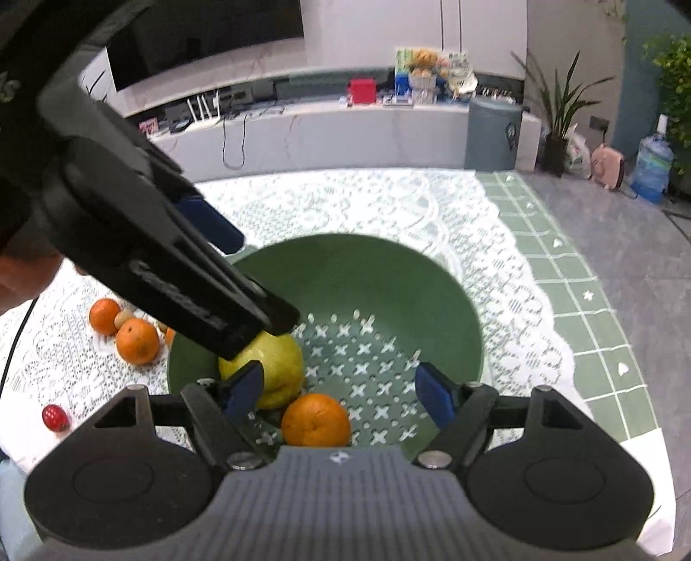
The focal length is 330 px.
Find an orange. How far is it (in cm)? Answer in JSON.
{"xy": [318, 419], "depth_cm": 19.1}
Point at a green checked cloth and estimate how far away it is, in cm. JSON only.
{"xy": [583, 302], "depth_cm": 28.4}
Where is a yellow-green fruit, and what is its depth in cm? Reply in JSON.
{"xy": [281, 367], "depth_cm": 20.7}
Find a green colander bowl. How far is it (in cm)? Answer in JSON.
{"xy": [432, 311], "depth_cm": 23.2}
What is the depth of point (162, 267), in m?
0.074
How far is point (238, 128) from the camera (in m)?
1.417
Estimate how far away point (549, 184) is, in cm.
137.1
